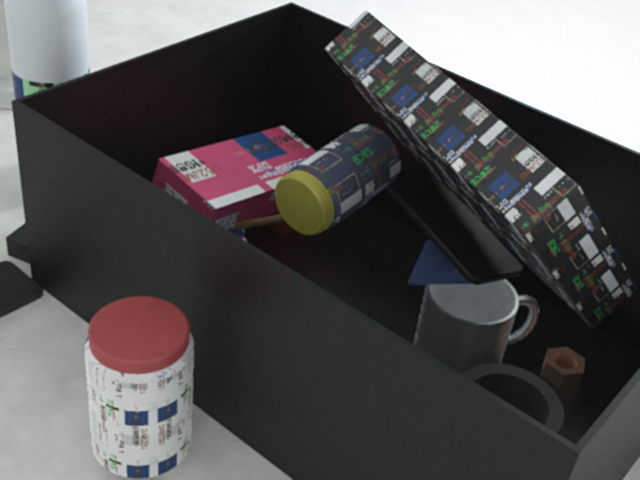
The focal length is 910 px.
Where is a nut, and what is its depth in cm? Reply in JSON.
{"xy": [568, 370], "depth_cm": 92.9}
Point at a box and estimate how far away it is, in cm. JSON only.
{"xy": [487, 168], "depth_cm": 69.3}
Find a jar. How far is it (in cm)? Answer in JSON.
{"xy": [140, 386], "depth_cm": 72.4}
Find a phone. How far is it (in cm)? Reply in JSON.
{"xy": [453, 228], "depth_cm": 89.2}
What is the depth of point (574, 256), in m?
0.71
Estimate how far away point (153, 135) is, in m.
1.03
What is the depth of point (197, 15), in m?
1.60
